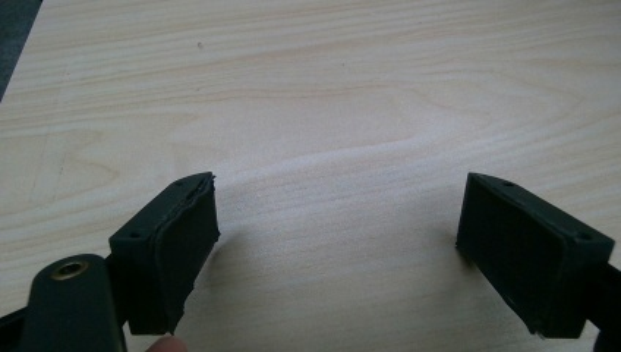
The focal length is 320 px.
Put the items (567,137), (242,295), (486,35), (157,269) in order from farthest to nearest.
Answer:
(486,35) > (567,137) > (242,295) > (157,269)

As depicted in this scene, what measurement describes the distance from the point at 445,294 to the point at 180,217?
79 millimetres

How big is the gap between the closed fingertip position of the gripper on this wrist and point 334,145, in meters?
0.022

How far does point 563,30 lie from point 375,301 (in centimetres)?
15.5

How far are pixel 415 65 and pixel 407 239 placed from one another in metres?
0.082

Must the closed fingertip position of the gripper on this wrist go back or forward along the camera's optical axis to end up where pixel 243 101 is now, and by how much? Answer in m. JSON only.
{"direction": "forward", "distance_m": 0.024}

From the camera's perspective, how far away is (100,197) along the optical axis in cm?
11.9

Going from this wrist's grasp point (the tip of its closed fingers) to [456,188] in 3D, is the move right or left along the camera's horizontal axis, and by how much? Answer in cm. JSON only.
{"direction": "right", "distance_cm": 4.2}

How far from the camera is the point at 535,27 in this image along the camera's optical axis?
0.495 ft

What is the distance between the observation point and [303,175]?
11.9cm

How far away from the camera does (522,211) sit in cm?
7.2

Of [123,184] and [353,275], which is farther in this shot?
[123,184]

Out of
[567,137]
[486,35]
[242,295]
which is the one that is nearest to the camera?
[242,295]

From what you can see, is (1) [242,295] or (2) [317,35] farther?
(2) [317,35]

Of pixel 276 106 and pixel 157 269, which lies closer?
pixel 157 269

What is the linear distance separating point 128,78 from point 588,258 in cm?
17.7

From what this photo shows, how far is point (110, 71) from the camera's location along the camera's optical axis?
15.2 cm

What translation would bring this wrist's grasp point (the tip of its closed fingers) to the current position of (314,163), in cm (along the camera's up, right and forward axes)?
(1.2, -0.8, 0.8)

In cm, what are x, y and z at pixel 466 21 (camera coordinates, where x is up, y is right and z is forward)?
(7.6, 7.7, 15.6)

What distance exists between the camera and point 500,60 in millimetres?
142

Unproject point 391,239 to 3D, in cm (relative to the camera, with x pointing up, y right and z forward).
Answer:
(-2.1, 2.7, 10.6)

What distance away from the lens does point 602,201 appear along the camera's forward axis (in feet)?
0.355

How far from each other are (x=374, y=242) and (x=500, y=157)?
0.059m

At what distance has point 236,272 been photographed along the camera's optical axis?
0.339 feet

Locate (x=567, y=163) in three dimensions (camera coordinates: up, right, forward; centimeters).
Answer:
(0.5, 9.4, 11.6)

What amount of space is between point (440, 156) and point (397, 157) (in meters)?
0.016

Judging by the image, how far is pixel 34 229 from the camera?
11.4 cm
